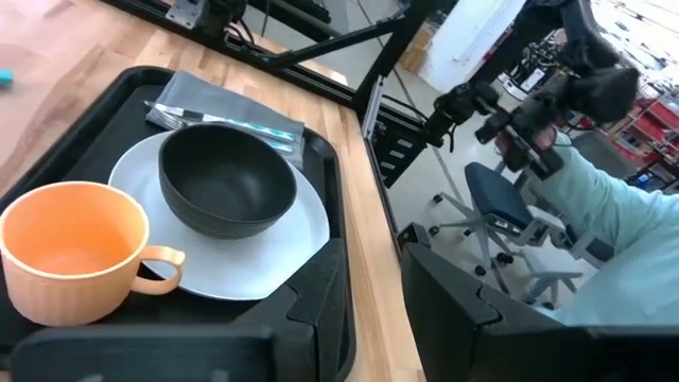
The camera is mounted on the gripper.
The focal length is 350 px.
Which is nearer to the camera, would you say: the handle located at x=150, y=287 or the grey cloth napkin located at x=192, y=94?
the handle

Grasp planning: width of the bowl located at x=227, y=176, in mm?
about 148 millimetres

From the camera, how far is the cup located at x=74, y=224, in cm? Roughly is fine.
about 29 centimetres

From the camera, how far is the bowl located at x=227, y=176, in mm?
about 444 millimetres

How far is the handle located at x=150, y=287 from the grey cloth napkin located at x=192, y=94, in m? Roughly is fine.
about 0.34 metres

